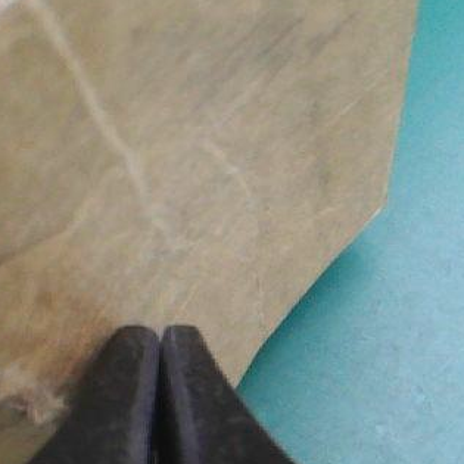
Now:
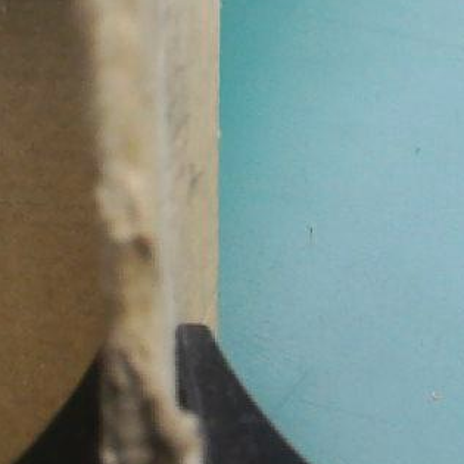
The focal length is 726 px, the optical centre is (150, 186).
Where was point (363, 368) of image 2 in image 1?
out of view
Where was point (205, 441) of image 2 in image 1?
on the gripper
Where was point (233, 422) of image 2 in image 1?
on the gripper
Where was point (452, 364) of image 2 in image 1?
out of view
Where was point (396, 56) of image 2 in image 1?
out of view
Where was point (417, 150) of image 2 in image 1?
out of view
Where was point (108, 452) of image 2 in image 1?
on the gripper
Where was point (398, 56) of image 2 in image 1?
out of view
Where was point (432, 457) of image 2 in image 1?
out of view
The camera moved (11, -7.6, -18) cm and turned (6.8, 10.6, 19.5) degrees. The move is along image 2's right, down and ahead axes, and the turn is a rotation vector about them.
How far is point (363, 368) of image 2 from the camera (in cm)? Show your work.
Match in image 1: out of view, so can't triangulate
Estimated depth ~ 40.9 cm
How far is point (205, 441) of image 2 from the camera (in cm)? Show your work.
Match in image 1: it moves with the camera, so can't triangulate
Estimated depth ~ 8.4 cm
